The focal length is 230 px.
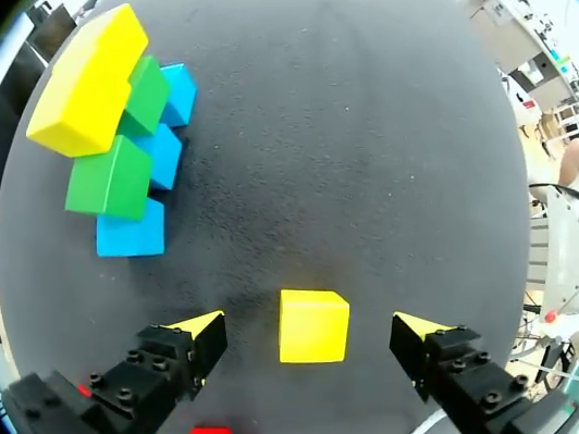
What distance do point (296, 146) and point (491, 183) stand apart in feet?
0.576

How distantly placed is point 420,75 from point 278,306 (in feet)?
0.712

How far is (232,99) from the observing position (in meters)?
0.134

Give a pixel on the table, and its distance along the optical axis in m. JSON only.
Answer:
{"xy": [384, 129], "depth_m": 0.139}

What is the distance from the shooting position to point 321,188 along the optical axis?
0.131 m

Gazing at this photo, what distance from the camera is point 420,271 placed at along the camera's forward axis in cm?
13.0

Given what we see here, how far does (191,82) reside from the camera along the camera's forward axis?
11.9cm

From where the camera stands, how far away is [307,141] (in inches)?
5.25

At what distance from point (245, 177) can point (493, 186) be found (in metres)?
0.208

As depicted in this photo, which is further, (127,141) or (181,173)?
(181,173)

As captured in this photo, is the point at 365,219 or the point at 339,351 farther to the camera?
the point at 365,219

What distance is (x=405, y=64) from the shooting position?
0.494 feet

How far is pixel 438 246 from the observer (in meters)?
0.133

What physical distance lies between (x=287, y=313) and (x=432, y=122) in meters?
0.172

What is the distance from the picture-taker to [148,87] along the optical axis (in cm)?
7.8

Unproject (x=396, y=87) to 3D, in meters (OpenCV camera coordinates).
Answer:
(0.081, -0.104, 0.145)

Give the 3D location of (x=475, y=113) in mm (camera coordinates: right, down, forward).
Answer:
(178, -107, 152)

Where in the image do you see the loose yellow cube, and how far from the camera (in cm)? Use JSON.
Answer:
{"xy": [313, 326], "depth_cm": 8.3}

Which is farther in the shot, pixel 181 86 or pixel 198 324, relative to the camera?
pixel 181 86
